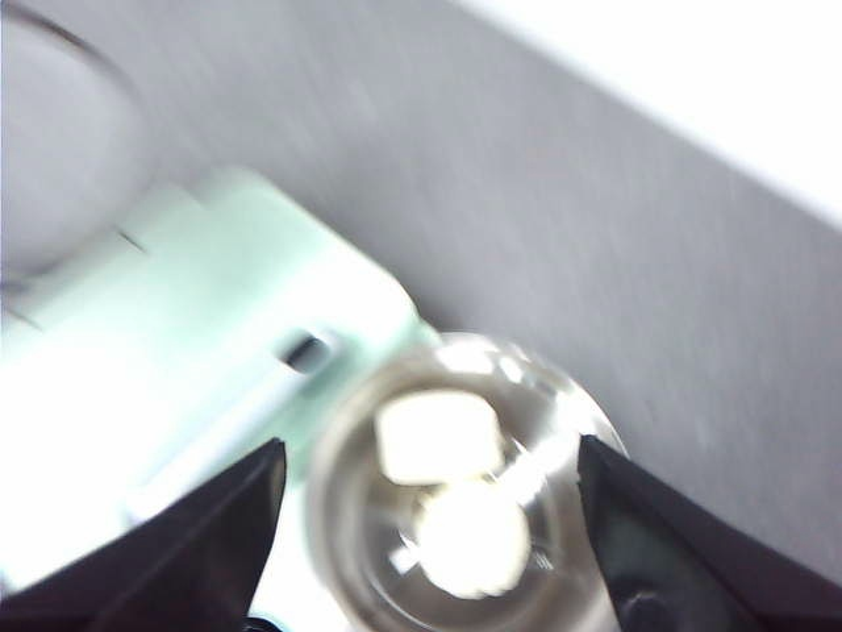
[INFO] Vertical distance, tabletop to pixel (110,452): 95 mm
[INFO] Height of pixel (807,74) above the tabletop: 102 mm
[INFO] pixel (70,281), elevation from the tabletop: 88 mm
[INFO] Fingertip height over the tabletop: 294 mm
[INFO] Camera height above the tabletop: 416 mm
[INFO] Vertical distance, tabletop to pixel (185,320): 93 mm
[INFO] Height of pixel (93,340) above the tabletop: 93 mm
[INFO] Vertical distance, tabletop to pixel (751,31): 110 mm
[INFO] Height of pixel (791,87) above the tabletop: 84 mm
